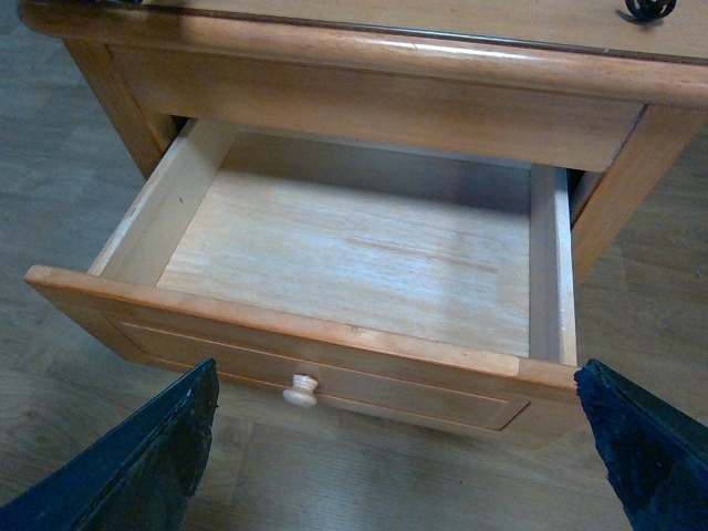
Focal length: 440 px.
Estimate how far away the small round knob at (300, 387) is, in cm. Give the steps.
Actual size ≈ 2.2 cm
Opposite edges: (298, 405), (302, 374)
Size in pixels = sqrt((302 - 298)^2 + (405 - 374)^2) = 31 px
Depth = focal length * actual size / size in pixels = 440 * 2.2 / 31 = 31.2 cm
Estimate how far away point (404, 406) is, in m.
0.312
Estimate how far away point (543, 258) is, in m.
0.363
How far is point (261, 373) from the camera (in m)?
0.333
